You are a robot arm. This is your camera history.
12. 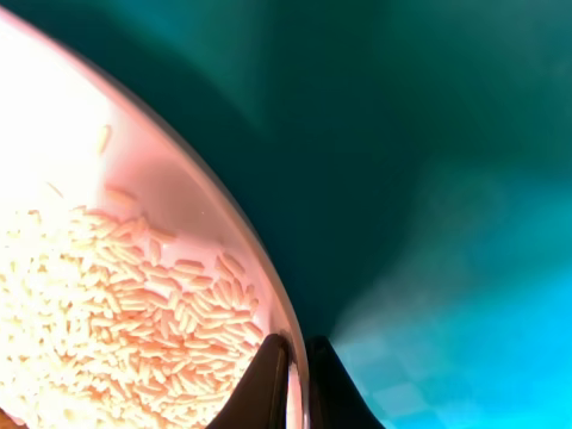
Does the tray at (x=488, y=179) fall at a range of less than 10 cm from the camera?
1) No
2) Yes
2) Yes

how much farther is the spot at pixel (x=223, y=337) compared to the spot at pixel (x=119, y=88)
2.2 cm

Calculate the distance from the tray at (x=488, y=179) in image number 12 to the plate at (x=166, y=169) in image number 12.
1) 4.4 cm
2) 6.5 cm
2) 6.5 cm

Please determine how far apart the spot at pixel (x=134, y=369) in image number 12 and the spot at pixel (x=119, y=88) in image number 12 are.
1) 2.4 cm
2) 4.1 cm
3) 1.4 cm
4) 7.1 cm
4) 7.1 cm

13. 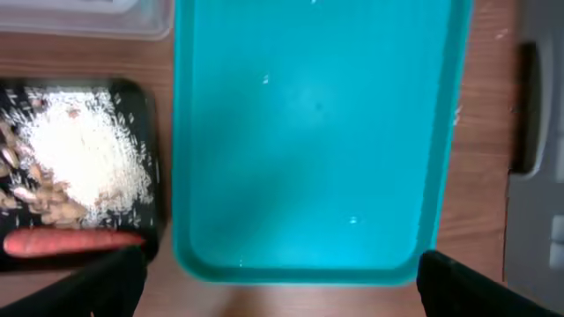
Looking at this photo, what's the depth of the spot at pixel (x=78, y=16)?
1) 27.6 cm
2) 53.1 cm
1) 27.6 cm

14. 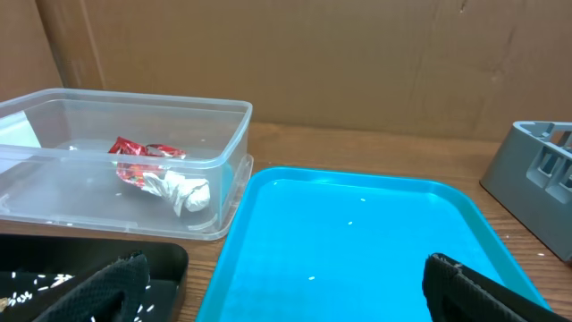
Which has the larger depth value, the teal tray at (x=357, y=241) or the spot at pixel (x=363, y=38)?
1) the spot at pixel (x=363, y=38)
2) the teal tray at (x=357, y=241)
1) the spot at pixel (x=363, y=38)

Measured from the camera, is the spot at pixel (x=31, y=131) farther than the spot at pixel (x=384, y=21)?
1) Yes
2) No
2) No

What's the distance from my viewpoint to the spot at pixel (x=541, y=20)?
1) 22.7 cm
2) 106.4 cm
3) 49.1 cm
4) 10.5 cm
3) 49.1 cm

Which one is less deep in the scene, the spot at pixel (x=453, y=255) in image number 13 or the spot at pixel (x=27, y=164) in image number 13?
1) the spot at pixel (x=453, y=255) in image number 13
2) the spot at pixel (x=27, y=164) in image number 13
2) the spot at pixel (x=27, y=164) in image number 13

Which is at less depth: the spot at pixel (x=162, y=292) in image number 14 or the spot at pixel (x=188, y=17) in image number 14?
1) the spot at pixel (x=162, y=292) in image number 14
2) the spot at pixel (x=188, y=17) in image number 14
1) the spot at pixel (x=162, y=292) in image number 14

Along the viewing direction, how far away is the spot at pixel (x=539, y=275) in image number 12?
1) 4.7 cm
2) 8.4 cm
2) 8.4 cm

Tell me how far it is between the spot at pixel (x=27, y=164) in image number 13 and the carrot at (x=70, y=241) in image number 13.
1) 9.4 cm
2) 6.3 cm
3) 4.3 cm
1) 9.4 cm

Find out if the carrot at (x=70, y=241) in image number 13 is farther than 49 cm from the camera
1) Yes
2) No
2) No

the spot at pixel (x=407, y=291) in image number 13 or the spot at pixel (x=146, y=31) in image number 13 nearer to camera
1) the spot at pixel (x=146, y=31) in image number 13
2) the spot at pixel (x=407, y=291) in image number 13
1) the spot at pixel (x=146, y=31) in image number 13

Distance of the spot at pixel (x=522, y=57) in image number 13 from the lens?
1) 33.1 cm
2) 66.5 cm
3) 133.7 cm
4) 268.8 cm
1) 33.1 cm

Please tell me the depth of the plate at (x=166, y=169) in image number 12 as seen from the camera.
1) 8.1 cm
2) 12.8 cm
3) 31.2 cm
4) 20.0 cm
1) 8.1 cm

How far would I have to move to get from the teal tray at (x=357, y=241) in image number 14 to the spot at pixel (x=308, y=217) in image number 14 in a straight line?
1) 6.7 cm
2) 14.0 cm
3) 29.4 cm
1) 6.7 cm

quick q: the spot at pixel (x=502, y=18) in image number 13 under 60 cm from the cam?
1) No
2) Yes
2) Yes

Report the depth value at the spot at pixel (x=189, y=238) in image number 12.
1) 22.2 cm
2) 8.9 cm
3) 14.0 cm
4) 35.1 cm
2) 8.9 cm

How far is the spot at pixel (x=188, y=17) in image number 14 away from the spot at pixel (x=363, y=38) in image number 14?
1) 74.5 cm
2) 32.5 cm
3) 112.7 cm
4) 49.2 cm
2) 32.5 cm

